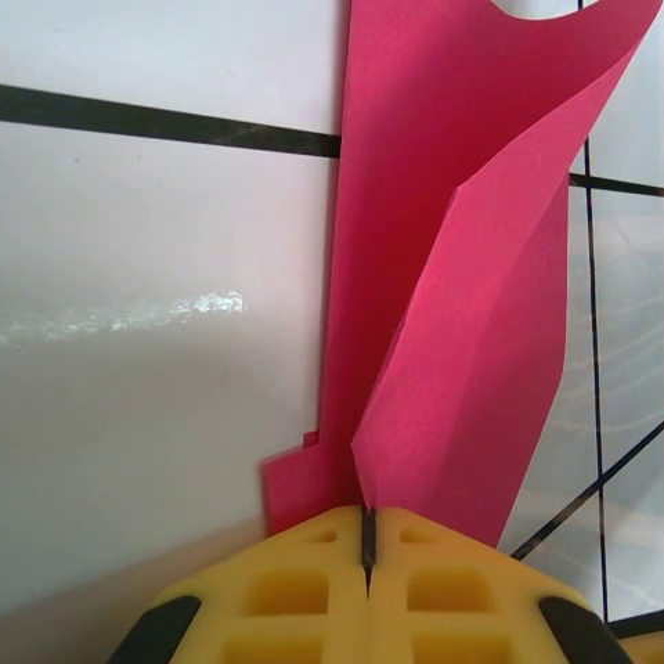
sideways alignment to the paper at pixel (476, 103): Right by 2.4 centimeters
the paper depth (from camera): 12.1 centimeters
Vertical direction from the tool axis to the paper in wrist view: Up
